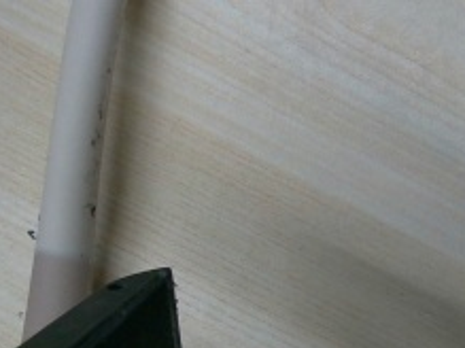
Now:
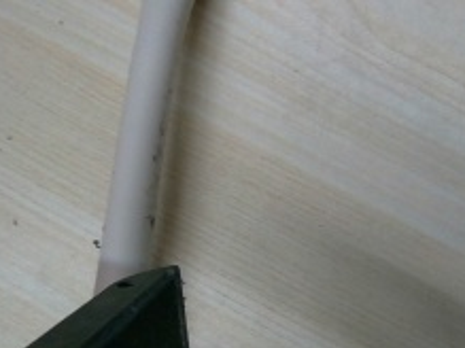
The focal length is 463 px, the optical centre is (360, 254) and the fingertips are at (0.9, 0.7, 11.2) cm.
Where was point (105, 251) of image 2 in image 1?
[41, 242]
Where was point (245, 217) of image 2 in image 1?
[194, 205]
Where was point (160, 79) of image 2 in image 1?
[97, 57]
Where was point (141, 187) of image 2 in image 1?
[79, 173]
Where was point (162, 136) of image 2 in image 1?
[101, 119]
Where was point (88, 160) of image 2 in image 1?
[25, 144]
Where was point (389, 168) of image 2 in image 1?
[345, 153]
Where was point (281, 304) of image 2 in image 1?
[234, 296]
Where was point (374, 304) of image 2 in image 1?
[333, 296]
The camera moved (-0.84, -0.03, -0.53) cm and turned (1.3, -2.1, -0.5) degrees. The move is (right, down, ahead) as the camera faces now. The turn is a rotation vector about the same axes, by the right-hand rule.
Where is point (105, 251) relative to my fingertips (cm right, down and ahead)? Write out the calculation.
Match in image 1: (41, 242)
Lens distortion: small
Without the rotation = (41, 242) rotated by (-1.3, 2.1, 0.5) degrees = (66, 250)
Disparity in x = 66 - 105 = -39 px
Pixels from centre = 66 - 360 = -294 px
Depth = (focal length * move right - pixels from centre * move ahead) / disparity = (463 * (-0.84) - (-294) * (-0.53)) / (-39) = (-388.92 - 155.82) / (-39) = -544.74 / (-39) = 14.0 cm
Right of the camera = (x - centre x) * depth / focal length = (105 - 360) * 14.0 / 463 = -7.7 cm
Down from the camera = (y - centre y) * depth / focal length = (251 - 254) * 14.0 / 463 = -0.1 cm
From the fingertips = (right, down, depth) - fingertips = (-7.7, -0.1, 14.0) - (0.9, 0.7, 11.2) = (-8.6, -0.8, 2.8) cm
Between the fingers? no
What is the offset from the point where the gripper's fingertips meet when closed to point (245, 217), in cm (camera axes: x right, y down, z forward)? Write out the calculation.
Match in image 1: (194, 205)
Lens distortion: small
Without the rotation = (194, 205) rotated by (-1.3, 2.1, 0.5) degrees = (214, 215)
Disparity in x = 214 - 245 = -31 px
Pixels from centre = 214 - 360 = -146 px
Depth = (focal length * move right - pixels from centre * move ahead) / disparity = (463 * (-0.84) - (-146) * (-0.53)) / (-31) = (-388.92 - 77.38) / (-31) = -466.3 / (-31) = 15.0 cm
Right of the camera = (x - centre x) * depth / focal length = (245 - 360) * 15.0 / 463 = -3.7 cm
Down from the camera = (y - centre y) * depth / focal length = (217 - 254) * 15.0 / 463 = -1.2 cm
From the fingertips = (right, down, depth) - fingertips = (-3.7, -1.2, 15.0) - (0.9, 0.7, 11.2) = (-4.6, -1.9, 3.8) cm
Between the fingers? no
